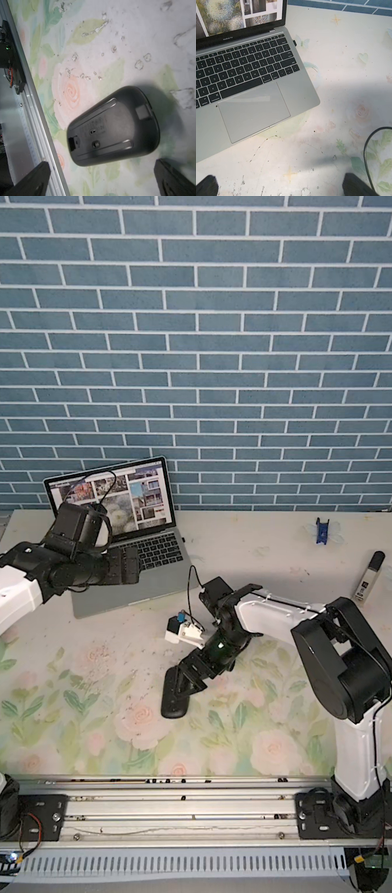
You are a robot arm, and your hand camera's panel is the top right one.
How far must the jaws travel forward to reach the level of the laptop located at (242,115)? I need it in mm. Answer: 182 millimetres.
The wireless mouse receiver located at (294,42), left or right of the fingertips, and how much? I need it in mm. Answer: Right: 37 millimetres.
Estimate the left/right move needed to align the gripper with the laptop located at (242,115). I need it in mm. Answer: Left: 82 millimetres.
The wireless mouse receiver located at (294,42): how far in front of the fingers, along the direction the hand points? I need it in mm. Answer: 320 millimetres.
